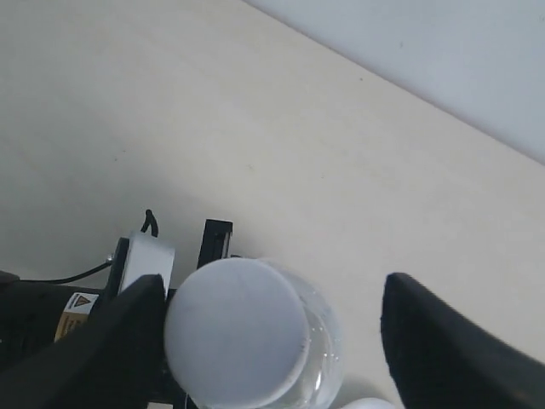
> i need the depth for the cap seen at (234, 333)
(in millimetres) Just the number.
106
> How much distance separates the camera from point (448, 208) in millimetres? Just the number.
359
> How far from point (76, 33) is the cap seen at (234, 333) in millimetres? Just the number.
435
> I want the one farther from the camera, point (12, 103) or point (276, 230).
point (12, 103)
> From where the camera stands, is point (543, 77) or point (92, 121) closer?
point (543, 77)
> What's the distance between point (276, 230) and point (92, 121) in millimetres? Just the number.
205
